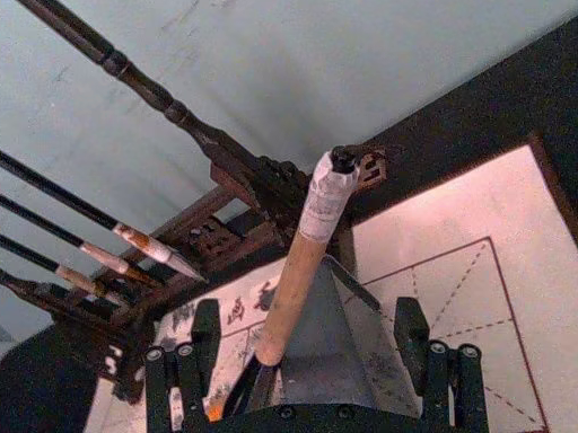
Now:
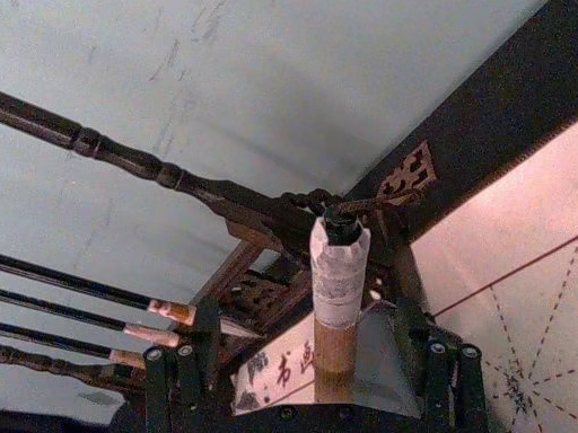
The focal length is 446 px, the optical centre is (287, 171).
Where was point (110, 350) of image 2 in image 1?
[57, 265]
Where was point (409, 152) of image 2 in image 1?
[367, 153]
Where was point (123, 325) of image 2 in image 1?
[81, 242]
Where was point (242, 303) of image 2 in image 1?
[196, 247]
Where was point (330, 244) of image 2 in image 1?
[333, 170]
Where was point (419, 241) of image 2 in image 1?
[361, 226]
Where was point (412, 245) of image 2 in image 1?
[354, 228]
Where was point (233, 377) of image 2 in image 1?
[156, 323]
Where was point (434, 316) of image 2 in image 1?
[362, 284]
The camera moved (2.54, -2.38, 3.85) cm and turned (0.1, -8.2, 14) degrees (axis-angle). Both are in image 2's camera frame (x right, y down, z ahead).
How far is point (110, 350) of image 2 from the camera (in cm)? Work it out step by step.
Match in image 1: (57, 265)
Lens distortion: small
Without the rotation = (57, 265) rotated by (-0.1, 8.2, -14) degrees = (159, 303)
Parallax in x = 159 - 110 = 49 px
Pixels from centre = 159 - 287 = -128 px
Depth = (focal length · move right - pixels from centre · move ahead) / parallax = (446 · 2.54 - (-128) · 3.85) / 49 = (1132.84 - (-492.8)) / 49 = 1625.64 / 49 = 33.2 cm
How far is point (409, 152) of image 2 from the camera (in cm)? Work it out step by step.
Match in image 1: (367, 153)
Lens distortion: small
Without the rotation = (367, 153) rotated by (-0.1, 8.2, -14) degrees = (427, 126)
Parallax in y = 126 - 152 = -26 px
Pixels from centre = 126 - 171 = -45 px
Depth = (focal length · move down - pixels from centre · move ahead) / parallax = (446 · (-2.38) - (-45) · 3.85) / (-26) = (-1061.48 - (-173.25)) / (-26) = -888.23 / (-26) = 34.2 cm
